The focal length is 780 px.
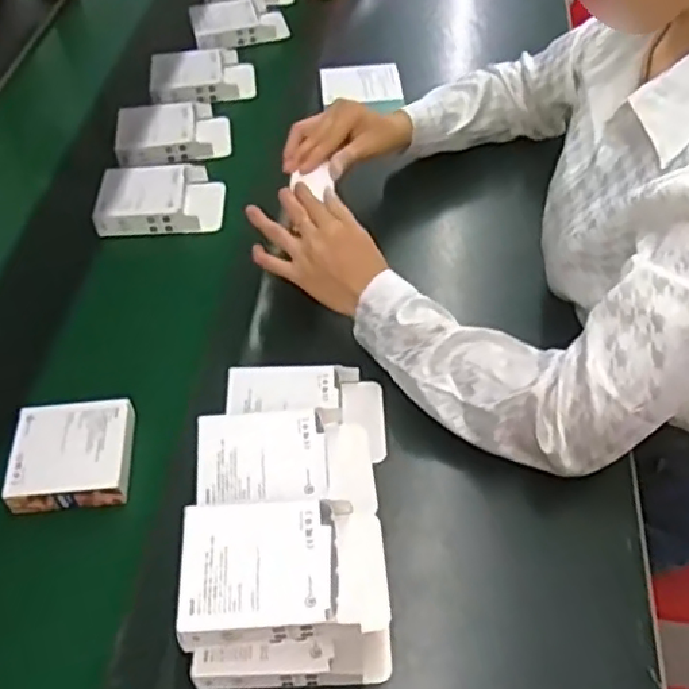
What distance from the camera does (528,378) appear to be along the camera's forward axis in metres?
0.628

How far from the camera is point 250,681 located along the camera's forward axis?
0.553m

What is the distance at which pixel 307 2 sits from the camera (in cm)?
120.6

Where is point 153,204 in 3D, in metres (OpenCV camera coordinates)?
(-0.215, -0.157, 0.877)

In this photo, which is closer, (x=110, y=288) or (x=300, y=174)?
(x=300, y=174)

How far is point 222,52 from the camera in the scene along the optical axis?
1084mm

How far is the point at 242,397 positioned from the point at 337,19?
2.382 ft

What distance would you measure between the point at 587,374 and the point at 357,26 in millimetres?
785

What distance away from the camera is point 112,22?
1397 mm

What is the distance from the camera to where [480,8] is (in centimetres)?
150.4

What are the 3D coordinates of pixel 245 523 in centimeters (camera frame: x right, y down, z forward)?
(-6.9, 12.4, 54.3)

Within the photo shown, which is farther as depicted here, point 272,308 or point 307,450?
point 272,308

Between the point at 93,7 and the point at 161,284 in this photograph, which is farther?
the point at 93,7

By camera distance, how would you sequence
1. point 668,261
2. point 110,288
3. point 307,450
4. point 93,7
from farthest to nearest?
point 93,7, point 110,288, point 307,450, point 668,261

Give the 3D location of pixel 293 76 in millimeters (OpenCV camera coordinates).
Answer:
(-71, -373, 1084)

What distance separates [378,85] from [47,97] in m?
0.656

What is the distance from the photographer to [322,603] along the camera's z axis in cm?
50.7

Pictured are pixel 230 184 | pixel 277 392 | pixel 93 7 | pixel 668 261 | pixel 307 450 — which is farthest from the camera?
pixel 93 7

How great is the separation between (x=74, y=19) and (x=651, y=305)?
1.193 meters

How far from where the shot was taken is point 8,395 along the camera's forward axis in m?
0.743

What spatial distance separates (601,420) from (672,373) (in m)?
0.061

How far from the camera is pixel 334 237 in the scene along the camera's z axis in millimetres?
701

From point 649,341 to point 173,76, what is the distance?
75.8 centimetres
